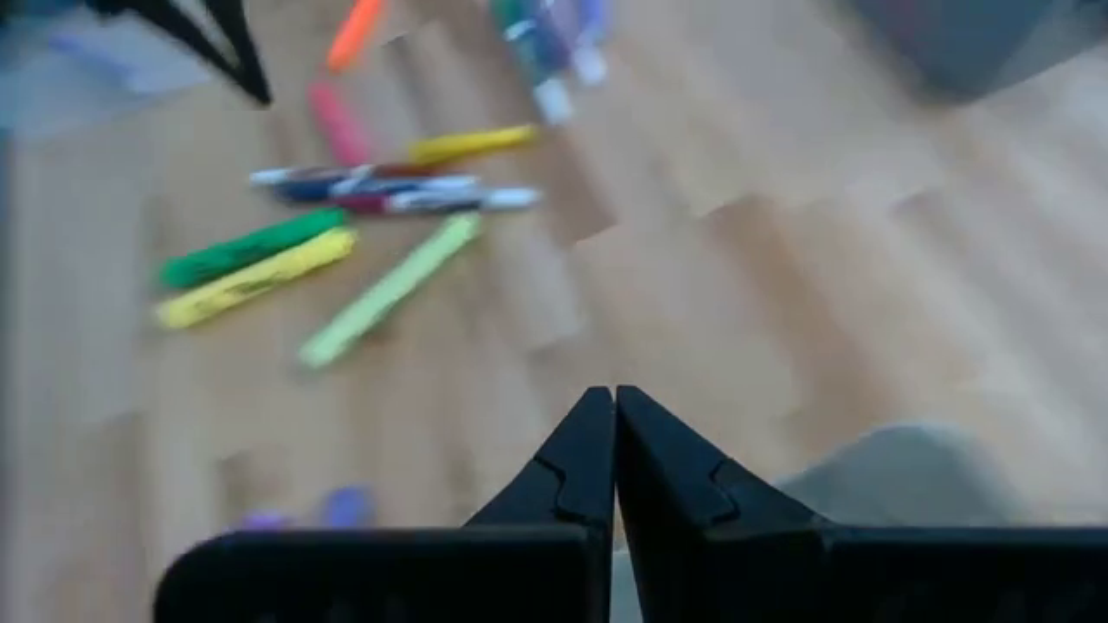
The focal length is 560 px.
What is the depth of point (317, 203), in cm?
37.2
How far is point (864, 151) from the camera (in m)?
0.319
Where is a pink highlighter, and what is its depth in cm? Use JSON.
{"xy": [343, 132], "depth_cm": 38.5}
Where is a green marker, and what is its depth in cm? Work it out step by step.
Position in the image: (194, 269)
Edges: (161, 280), (344, 220)
Size in pixels = √((344 - 161)² + (280 - 220)²) = 193 px
Physical size ≈ 12.3 cm
Depth = focal length × physical size / size in pixels = 560 × 12.3 / 193 = 35.7 cm
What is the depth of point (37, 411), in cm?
34.7
